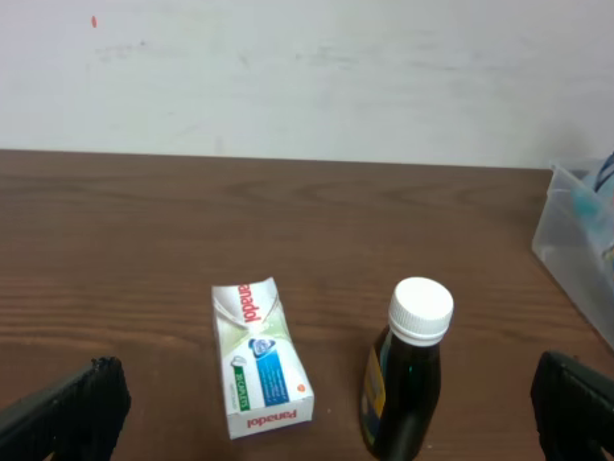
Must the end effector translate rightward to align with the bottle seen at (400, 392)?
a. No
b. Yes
b. Yes
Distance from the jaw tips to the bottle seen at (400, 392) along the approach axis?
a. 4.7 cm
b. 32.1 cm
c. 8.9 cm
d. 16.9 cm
c. 8.9 cm
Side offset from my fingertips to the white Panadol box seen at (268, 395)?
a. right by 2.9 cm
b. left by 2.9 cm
b. left by 2.9 cm
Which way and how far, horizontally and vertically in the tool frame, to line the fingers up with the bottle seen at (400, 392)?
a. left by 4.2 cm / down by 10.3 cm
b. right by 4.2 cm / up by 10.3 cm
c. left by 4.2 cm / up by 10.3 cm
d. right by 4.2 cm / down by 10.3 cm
d. right by 4.2 cm / down by 10.3 cm
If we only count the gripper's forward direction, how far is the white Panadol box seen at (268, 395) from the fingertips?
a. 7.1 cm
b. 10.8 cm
b. 10.8 cm
